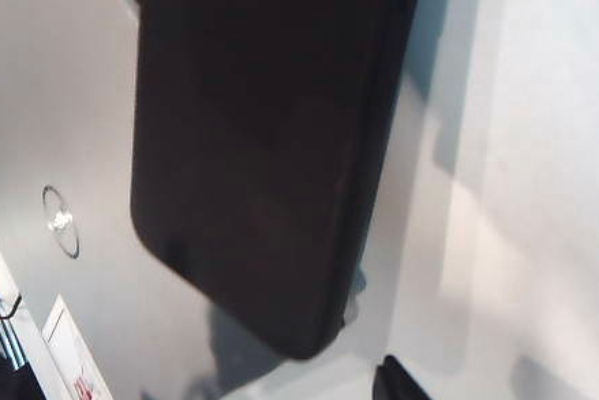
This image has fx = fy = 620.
Prompt: Tell me the along-axis distance from the gripper's tips to the silver Dell laptop located at <48, 154>. [cm] Use a full sentence.
Response: The remaining forward travel before the fingers are even with the silver Dell laptop located at <48, 154> is 19.1 centimetres.

Prompt: Along the direction of approach, how far does the phone located at <283, 71> lie ahead of the tips, in cm? Use a full sentence.
Response: Measured along the approach axis, the fingertips are short of the phone located at <283, 71> by 7.2 centimetres.

Prompt: how far left right up down to get on the phone located at <283, 71>
[cm] Use a full sentence.
Response: The end effector points straight at the phone located at <283, 71> after shifting 1.4 centimetres right and 1.8 centimetres up.

